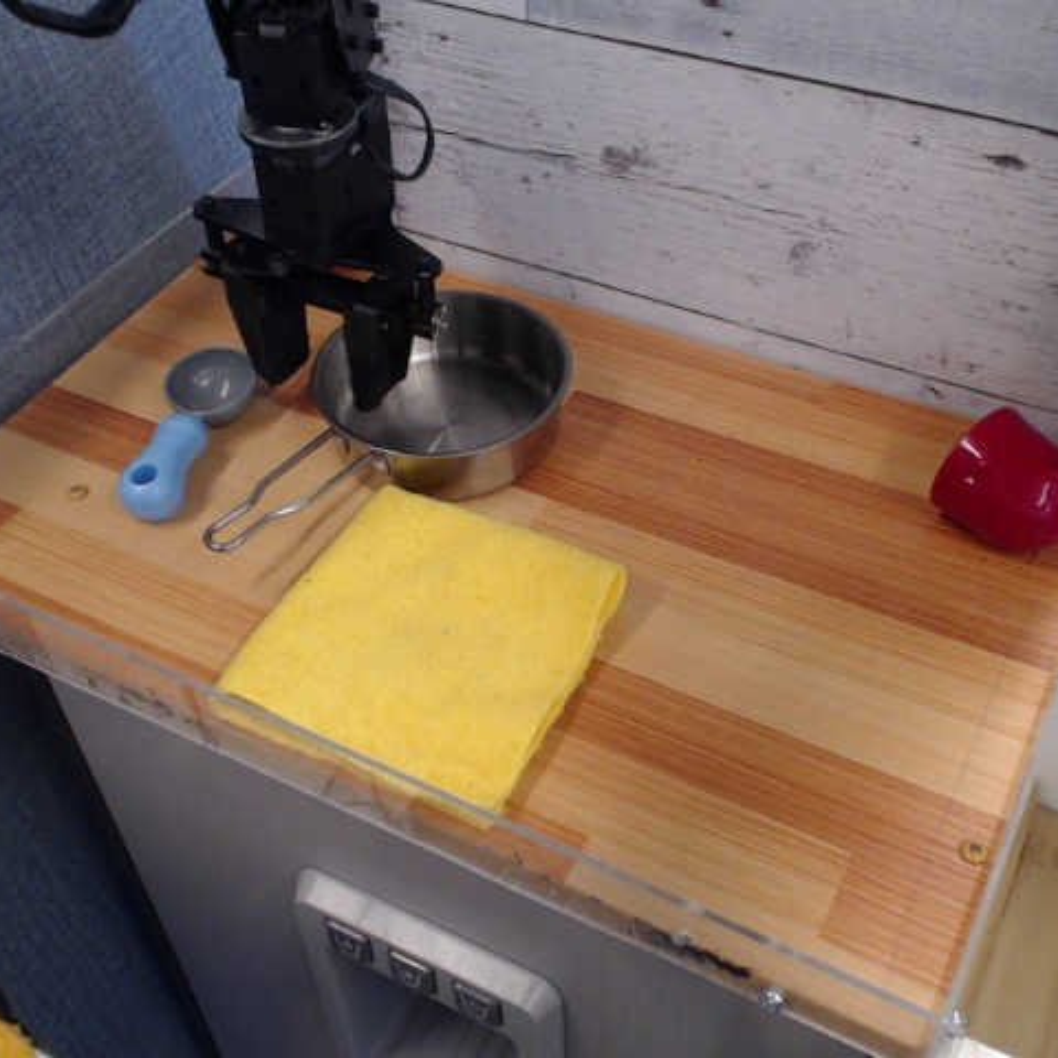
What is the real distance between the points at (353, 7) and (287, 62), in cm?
2.8
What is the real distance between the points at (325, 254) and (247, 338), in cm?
6.1
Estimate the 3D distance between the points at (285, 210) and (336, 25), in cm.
7.1
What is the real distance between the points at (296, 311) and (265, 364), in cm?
2.6
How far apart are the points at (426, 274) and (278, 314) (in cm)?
8.1
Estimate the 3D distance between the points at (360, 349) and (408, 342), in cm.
2.7
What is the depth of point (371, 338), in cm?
48.3
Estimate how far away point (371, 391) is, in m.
0.502
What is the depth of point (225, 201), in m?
0.499
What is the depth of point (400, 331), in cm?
49.3
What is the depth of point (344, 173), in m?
0.464
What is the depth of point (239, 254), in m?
0.498
